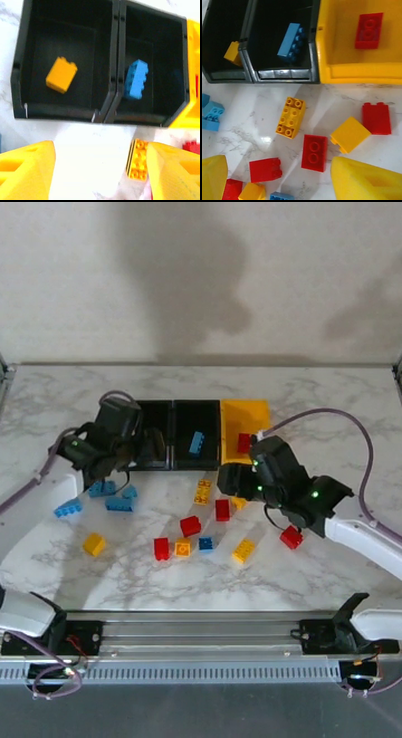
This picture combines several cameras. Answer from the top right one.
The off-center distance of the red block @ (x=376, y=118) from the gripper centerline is 12.8 centimetres to the right.
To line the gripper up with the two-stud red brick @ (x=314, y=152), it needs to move 5.0 centimetres to the right.
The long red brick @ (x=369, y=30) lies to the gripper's right.
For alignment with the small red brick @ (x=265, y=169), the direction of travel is left.
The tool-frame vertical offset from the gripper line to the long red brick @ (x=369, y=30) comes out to 6.7 centimetres up.
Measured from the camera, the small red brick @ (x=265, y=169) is 24.6 centimetres away.
